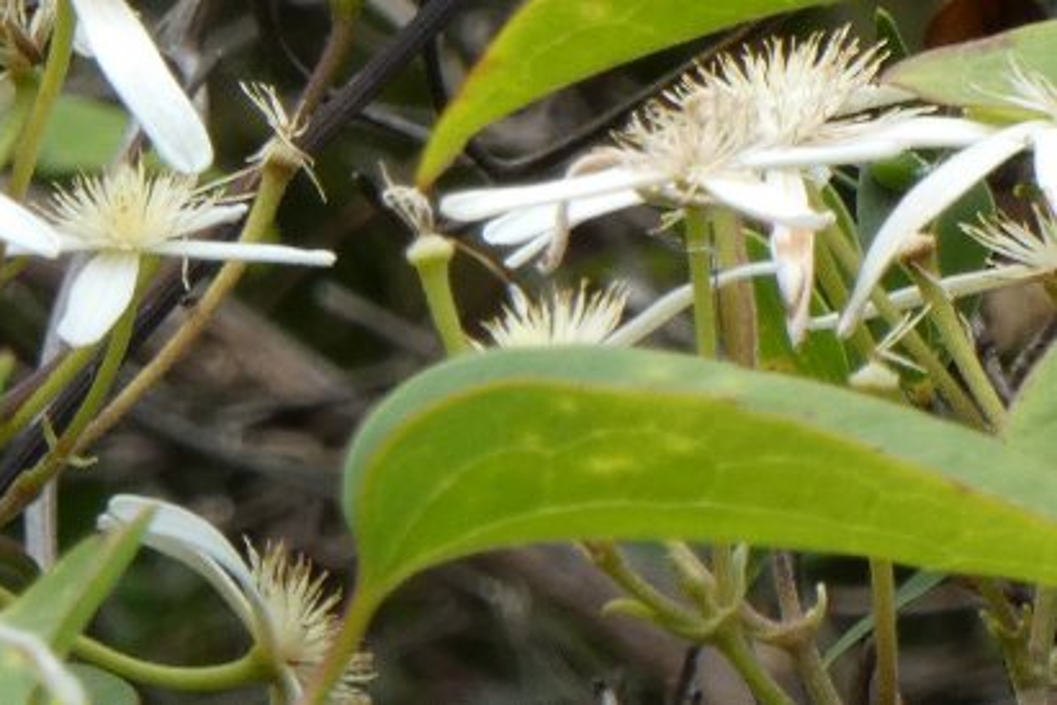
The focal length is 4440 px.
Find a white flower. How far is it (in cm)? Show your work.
Location: (723, 158)
Edge pixels: (446, 214), (970, 127)
Span in the image = sqrt((970 - 446)^2 + (214 - 127)^2) = 531 px
True span ≈ 3.2 cm
Distance from the camera = focal length * true span / span in the image = 4440 * 3.2 / 531 = 26.8 cm
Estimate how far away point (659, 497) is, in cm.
23.7
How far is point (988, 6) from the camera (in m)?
0.36
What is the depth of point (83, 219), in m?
0.28
